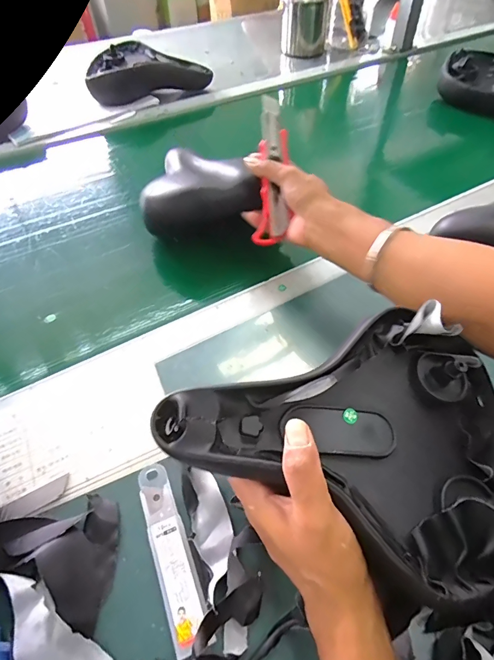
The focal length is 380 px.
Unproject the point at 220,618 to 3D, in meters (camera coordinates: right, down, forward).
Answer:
(-0.017, 0.184, 0.244)

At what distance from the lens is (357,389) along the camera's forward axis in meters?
0.26

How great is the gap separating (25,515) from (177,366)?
171mm

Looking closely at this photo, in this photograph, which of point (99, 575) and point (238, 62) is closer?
point (99, 575)

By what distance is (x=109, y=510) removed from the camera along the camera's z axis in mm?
295

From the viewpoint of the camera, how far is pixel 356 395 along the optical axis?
262mm

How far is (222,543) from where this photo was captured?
0.28 m

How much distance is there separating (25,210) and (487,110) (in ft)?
2.87

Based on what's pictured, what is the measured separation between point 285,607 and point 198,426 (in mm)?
136

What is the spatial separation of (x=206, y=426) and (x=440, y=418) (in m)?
0.17

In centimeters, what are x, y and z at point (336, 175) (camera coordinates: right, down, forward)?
(32.1, -55.4, 137.2)

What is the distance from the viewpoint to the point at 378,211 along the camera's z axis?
142.0 centimetres

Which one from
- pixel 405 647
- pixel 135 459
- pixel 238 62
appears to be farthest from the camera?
pixel 238 62

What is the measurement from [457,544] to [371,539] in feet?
0.19

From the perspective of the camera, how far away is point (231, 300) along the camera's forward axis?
43.4 cm

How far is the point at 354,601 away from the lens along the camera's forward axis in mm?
206

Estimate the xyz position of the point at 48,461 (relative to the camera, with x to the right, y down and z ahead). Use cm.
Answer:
(-16.6, 11.0, 32.1)

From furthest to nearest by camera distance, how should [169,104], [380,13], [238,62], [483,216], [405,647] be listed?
[380,13], [238,62], [169,104], [483,216], [405,647]

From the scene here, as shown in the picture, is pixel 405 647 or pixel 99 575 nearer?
pixel 405 647

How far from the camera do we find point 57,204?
1.892 feet

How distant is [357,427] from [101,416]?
0.22 m

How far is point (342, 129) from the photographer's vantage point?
1.21 metres

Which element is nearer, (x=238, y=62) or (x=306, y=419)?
(x=306, y=419)
